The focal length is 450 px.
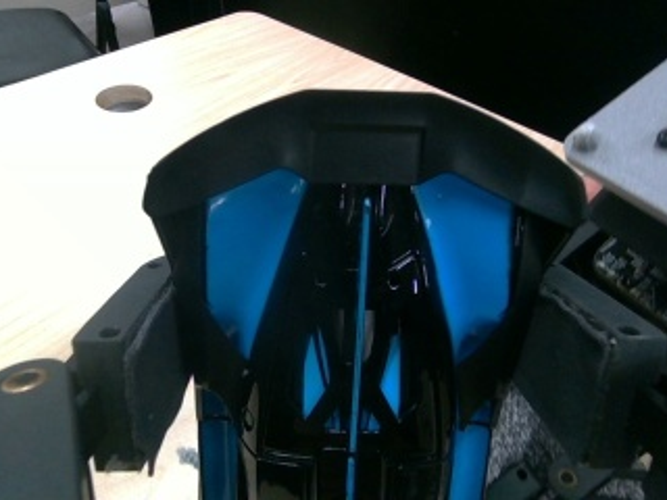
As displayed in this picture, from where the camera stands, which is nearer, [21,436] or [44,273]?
[21,436]

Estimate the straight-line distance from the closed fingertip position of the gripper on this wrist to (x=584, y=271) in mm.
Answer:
89

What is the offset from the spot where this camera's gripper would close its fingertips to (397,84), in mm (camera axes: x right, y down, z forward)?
(65, -184, 373)

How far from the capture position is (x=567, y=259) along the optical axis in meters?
0.154

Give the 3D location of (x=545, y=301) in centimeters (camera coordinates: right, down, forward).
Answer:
(3.5, 0.8, 7.7)

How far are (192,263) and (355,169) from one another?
1.24 inches

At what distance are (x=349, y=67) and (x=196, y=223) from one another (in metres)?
0.469

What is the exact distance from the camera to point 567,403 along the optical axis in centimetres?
7.1

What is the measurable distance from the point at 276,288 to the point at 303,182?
1.9cm

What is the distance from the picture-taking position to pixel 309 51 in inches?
20.21

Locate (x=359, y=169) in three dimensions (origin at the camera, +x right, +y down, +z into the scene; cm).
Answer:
(0.4, -1.2, 6.8)

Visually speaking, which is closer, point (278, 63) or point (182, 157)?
point (182, 157)

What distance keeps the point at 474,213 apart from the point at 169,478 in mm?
191

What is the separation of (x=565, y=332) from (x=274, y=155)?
52 mm

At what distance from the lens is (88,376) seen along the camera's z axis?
6.3 centimetres

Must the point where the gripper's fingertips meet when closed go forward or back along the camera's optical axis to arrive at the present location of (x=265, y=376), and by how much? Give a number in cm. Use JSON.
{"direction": "back", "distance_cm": 3.3}

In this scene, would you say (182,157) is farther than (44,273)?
No

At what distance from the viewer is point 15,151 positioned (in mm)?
329

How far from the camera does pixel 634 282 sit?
140 millimetres

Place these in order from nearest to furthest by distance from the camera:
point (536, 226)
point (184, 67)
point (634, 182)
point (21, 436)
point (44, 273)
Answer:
point (21, 436)
point (536, 226)
point (634, 182)
point (44, 273)
point (184, 67)

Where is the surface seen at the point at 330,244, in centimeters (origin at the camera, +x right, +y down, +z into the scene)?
(-0.1, -0.1, 7.6)

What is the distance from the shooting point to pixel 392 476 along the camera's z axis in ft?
0.274

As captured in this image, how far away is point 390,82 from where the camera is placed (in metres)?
0.487

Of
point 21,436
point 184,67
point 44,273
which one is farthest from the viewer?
point 184,67

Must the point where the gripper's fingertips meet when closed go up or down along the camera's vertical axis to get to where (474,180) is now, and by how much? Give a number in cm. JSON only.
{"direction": "up", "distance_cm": 1.8}

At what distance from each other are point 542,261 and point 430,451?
3.9 centimetres

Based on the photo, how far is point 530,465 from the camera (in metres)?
0.138
